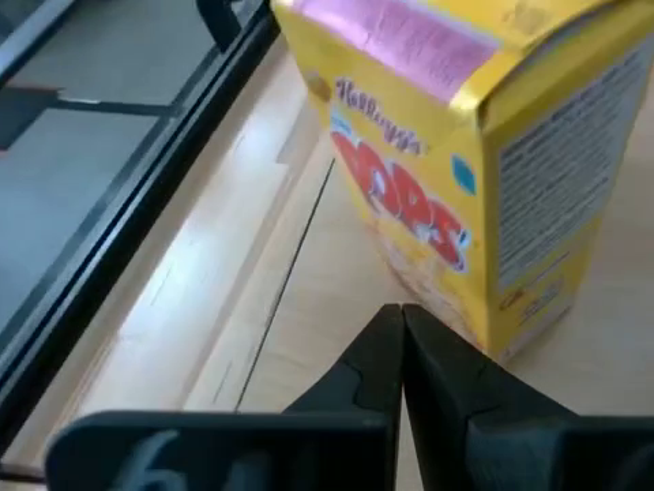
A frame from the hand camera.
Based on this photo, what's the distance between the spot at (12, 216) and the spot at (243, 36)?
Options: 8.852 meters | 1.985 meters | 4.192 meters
1.985 meters
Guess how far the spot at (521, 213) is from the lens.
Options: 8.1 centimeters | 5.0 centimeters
8.1 centimeters
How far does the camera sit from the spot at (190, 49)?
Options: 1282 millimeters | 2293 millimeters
2293 millimeters
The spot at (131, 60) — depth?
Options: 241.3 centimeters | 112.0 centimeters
241.3 centimeters
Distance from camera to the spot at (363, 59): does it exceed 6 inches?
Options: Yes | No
No
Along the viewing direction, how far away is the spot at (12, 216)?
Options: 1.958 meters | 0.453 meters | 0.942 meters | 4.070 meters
1.958 meters
